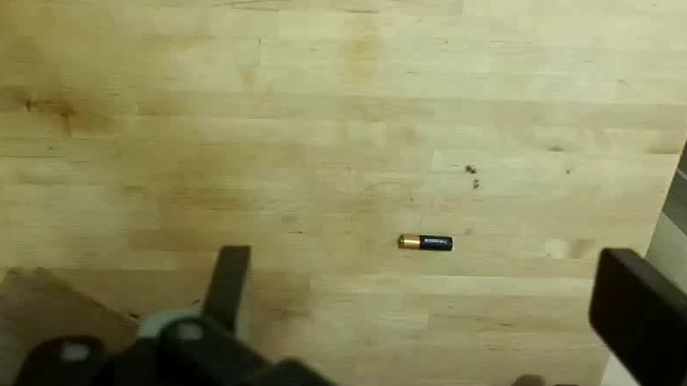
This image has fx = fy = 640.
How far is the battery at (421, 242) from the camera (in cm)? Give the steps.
Actual size ≈ 5.4 cm
Edge pixels: (397, 241), (453, 244)
Apparent size = √((453 - 397)² + (244 - 241)²) = 56 px
Depth = focal length · actual size / apparent size = 640 · 5.4 / 56 = 61.7 cm
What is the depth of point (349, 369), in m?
0.707
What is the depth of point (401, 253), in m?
0.631
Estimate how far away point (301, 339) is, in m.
0.684
